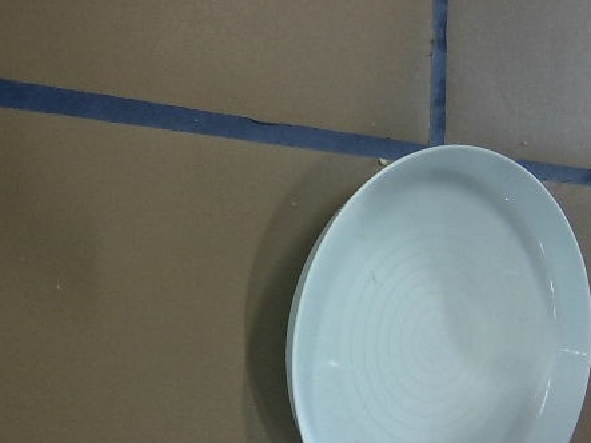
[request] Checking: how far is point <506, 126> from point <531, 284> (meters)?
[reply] 0.087 m.
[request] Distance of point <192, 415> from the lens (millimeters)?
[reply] 247 mm.
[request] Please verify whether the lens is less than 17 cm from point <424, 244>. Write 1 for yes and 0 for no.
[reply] 0
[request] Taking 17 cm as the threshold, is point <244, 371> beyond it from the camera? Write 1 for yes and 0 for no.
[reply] 1
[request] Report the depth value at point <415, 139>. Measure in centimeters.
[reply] 30.8 cm.
